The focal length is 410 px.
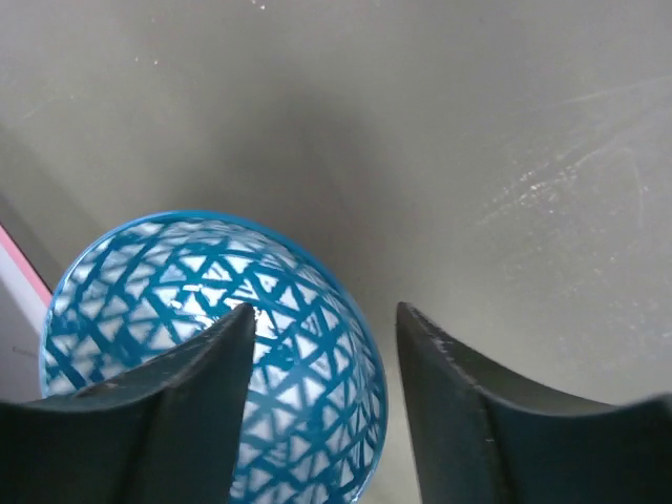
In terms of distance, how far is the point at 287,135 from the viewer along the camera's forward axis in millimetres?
161

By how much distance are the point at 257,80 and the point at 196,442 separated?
13.0cm

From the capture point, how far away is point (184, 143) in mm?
170

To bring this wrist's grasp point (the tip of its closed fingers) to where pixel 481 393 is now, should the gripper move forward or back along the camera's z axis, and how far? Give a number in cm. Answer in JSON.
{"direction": "back", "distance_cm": 7.7}

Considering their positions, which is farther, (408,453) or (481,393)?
(408,453)

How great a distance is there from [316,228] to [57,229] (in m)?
0.125

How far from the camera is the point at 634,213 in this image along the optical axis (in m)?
0.143

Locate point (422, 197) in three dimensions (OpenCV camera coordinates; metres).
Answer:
(0.033, -0.022, 0.156)

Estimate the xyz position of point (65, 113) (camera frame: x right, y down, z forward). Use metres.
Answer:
(-0.118, -0.062, 0.177)

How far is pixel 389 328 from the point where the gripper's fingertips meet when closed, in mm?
34

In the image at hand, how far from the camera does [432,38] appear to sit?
0.144 m

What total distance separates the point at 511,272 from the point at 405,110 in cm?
7.3

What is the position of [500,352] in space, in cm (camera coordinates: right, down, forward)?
(6.5, 3.9, 16.3)

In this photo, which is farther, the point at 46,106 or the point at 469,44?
the point at 46,106

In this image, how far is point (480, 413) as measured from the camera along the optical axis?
6.7 cm

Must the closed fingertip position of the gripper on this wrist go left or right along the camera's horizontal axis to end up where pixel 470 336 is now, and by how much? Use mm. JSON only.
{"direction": "right", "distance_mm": 58}

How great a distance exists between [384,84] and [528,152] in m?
0.057

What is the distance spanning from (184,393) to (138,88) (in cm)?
14.3

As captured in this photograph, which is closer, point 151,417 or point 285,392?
point 151,417

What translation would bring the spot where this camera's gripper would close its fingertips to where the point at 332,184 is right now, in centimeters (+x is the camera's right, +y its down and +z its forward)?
(0.2, -4.8, 1.3)

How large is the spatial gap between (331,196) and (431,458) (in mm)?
100

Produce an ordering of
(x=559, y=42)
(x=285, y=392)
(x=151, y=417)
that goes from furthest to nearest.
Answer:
(x=285, y=392), (x=559, y=42), (x=151, y=417)

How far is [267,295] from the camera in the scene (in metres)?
0.164

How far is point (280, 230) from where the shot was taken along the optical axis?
0.170 metres

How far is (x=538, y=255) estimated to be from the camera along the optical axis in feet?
0.501

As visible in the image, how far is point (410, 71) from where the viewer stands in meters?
0.148

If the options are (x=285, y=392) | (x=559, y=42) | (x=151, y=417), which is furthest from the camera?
(x=285, y=392)
